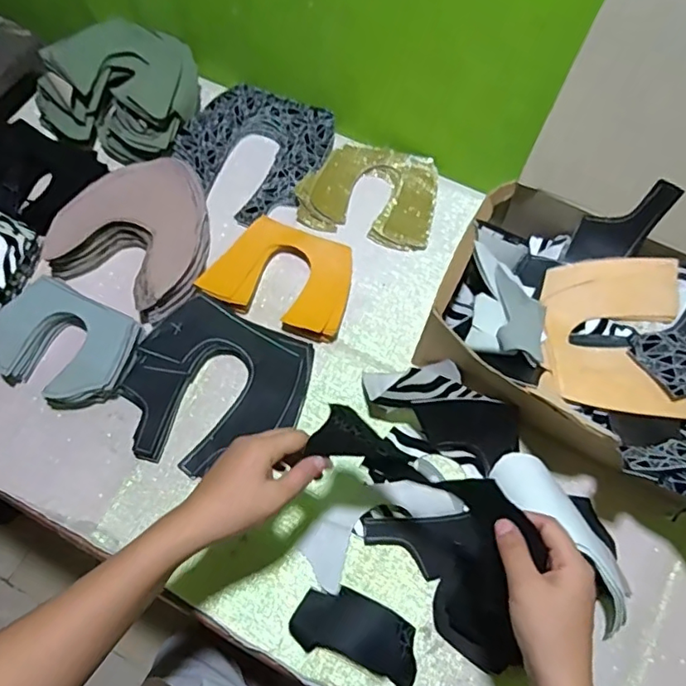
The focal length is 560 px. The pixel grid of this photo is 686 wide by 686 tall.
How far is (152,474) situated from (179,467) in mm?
29

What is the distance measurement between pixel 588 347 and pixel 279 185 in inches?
16.25

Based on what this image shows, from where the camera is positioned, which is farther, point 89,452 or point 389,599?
point 89,452

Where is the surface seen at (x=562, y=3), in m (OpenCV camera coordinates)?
(0.201, -0.307, 0.576)

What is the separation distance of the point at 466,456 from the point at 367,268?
0.833 ft

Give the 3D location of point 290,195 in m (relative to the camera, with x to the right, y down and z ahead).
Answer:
(-0.068, -0.179, 0.729)

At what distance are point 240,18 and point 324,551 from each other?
2.090ft

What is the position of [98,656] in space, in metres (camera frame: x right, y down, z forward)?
(-0.164, 0.210, 0.341)

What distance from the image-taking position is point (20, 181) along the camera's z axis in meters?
0.713

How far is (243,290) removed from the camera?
25.70 inches

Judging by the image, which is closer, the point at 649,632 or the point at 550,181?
the point at 649,632

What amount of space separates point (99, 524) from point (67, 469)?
72 millimetres

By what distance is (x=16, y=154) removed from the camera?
73.3cm

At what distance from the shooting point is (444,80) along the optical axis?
68.1 centimetres

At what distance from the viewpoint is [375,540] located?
1.747 feet

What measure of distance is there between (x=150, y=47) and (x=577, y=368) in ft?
2.149

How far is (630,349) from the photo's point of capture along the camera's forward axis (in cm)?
55.4

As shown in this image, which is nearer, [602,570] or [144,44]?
[602,570]

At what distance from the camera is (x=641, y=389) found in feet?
1.744

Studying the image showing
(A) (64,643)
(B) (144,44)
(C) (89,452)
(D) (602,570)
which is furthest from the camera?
(B) (144,44)

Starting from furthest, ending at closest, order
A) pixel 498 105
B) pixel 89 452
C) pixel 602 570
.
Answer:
1. pixel 498 105
2. pixel 89 452
3. pixel 602 570

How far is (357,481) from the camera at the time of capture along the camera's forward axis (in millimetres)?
566

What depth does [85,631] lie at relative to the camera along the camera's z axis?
333 mm
